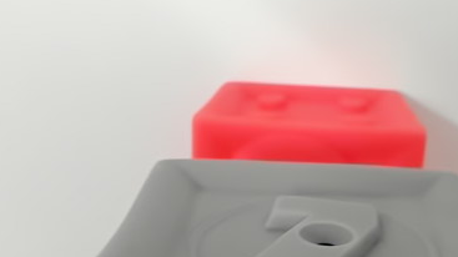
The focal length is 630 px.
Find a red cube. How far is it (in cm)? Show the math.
Position in the image: (267, 122)
Edges: (194, 119), (423, 128)
Span in the image = √((423 − 194)² + (128 − 119)²) = 229 px
Real span ≈ 5.2 cm
Depth = focal length × real span ÷ span in the image = 630 × 5.2 ÷ 229 = 14.3 cm
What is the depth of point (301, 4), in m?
0.18
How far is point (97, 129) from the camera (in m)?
0.19
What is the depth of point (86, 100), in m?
0.19
